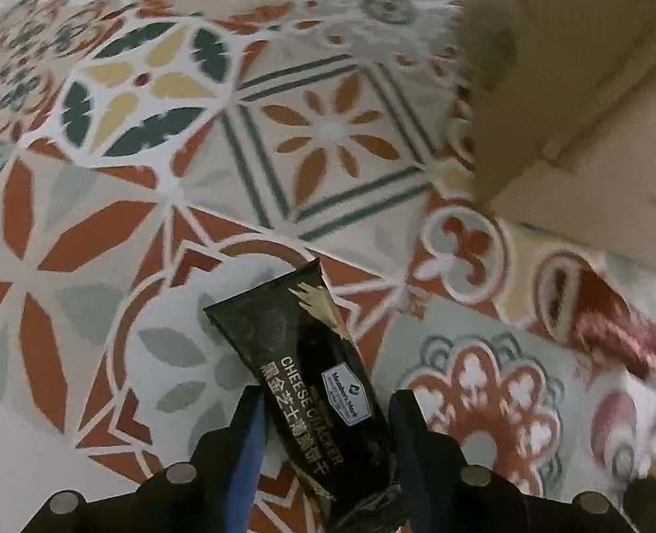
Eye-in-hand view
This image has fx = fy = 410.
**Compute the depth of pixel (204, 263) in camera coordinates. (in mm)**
135 mm

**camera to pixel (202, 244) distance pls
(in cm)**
13.7 cm

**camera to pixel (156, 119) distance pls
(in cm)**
15.0 cm

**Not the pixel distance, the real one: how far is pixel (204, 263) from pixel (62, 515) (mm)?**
94 mm

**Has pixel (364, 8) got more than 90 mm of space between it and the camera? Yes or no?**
yes

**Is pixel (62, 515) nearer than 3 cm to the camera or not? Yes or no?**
no

